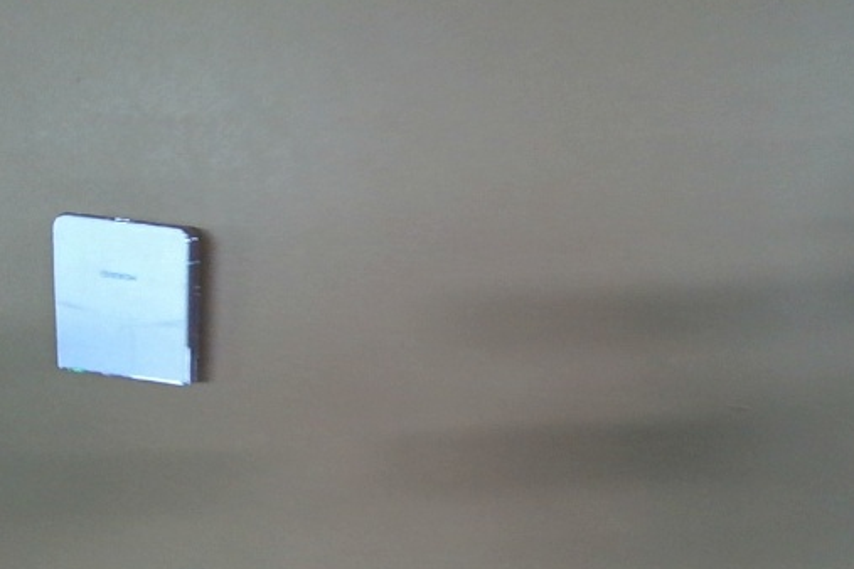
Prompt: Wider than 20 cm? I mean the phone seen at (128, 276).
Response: nope

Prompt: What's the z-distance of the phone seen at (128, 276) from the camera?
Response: 0.342 m

